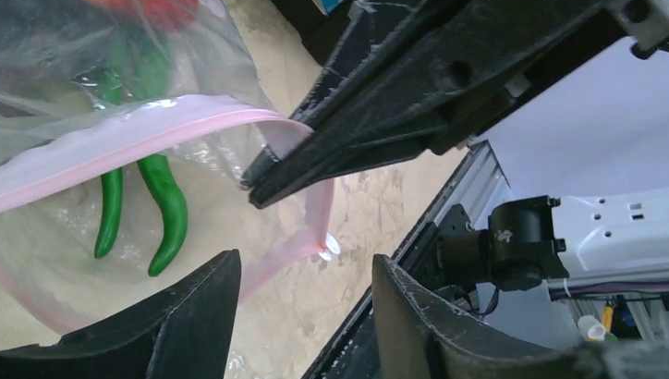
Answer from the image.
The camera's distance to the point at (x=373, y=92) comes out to 12.2 cm.
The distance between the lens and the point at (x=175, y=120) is 10.7 cm.
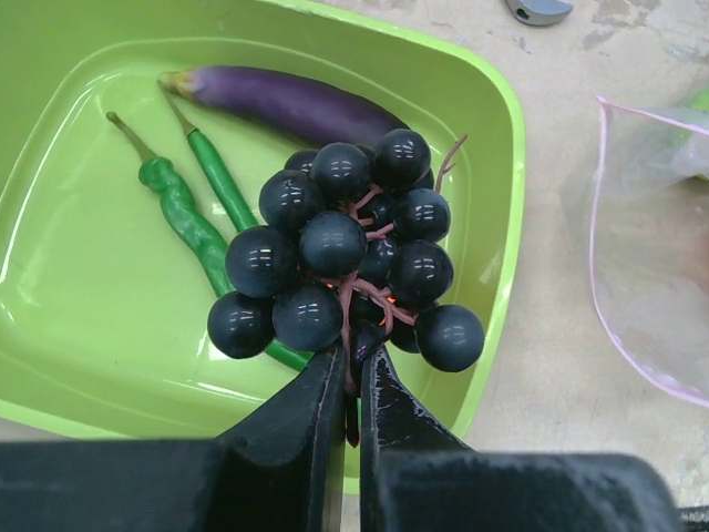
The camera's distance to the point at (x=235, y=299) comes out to 13.4 cm.
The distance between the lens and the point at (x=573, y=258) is 35.3 cm.
